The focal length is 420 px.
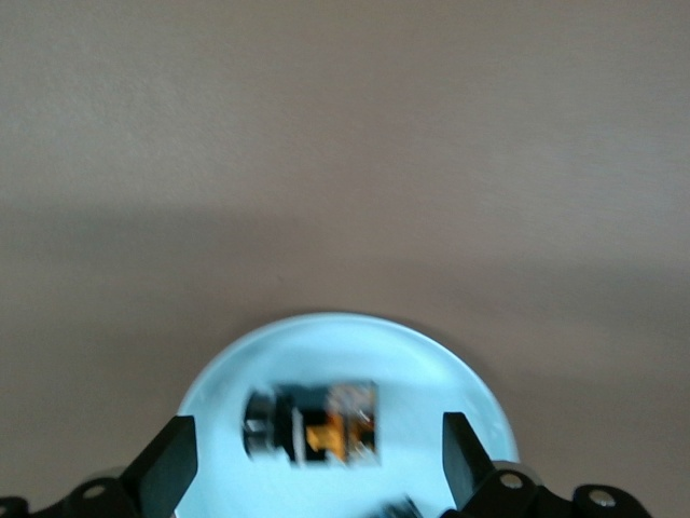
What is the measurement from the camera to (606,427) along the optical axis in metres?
0.23

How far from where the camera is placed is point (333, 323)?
221 mm

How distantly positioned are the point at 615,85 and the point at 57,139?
28.5 cm

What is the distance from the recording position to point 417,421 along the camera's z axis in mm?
232

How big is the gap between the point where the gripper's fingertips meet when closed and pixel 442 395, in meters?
0.09

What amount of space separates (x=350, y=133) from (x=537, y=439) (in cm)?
19.6

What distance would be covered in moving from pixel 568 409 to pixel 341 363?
129mm

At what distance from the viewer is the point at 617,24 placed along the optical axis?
0.20 m

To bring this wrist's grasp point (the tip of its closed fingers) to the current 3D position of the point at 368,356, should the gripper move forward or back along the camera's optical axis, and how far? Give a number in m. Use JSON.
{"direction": "forward", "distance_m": 0.063}

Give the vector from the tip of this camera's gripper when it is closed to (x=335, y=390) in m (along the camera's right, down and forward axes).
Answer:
(0.004, 0.006, 0.060)

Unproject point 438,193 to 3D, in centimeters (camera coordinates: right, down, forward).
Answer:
(4.6, -3.6, 21.4)

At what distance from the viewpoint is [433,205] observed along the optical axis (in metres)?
0.21

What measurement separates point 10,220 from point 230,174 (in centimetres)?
12.5

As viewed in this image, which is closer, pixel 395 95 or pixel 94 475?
pixel 395 95

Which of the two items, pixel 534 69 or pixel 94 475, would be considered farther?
pixel 94 475

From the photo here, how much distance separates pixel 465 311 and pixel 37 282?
0.774 ft

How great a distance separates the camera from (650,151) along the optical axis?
0.21 meters

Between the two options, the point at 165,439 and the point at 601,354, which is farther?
the point at 601,354

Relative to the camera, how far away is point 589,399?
22.8 centimetres

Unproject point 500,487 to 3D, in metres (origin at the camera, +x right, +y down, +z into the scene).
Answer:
(0.038, 0.055, 0.102)

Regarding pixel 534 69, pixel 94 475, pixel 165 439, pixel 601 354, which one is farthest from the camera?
pixel 94 475

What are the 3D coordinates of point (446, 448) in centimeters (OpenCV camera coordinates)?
(3.4, 6.3, 14.1)

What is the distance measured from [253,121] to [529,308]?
6.85 inches

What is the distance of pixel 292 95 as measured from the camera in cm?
21.0

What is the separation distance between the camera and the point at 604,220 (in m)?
0.21

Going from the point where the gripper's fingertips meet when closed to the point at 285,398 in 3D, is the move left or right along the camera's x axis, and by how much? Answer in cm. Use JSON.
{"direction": "left", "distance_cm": 2.2}

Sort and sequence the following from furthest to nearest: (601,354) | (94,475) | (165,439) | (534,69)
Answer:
1. (94,475)
2. (601,354)
3. (534,69)
4. (165,439)
